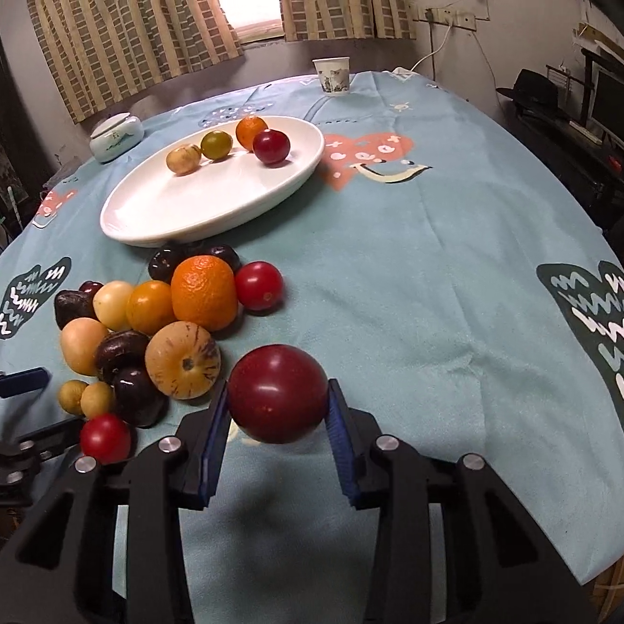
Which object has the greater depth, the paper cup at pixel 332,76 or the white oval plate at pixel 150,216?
That's the paper cup.
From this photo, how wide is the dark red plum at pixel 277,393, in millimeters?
37 millimeters
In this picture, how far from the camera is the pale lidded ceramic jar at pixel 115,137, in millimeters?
Approximately 485 millimeters.
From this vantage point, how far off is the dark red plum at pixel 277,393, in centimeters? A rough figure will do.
It's about 10 centimeters away.
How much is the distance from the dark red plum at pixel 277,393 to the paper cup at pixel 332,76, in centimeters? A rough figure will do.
The distance is about 58 centimeters.
